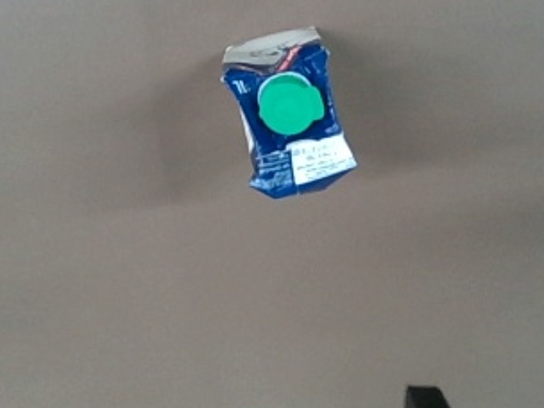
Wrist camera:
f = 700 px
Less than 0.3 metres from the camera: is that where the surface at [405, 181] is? no
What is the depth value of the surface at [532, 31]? 0.554 metres
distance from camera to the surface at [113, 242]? 0.610 metres
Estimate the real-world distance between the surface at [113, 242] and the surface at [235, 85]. 0.278 metres
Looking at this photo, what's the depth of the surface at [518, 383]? 0.655 metres
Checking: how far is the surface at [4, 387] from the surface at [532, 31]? 0.566 metres
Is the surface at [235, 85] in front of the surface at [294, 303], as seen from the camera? yes
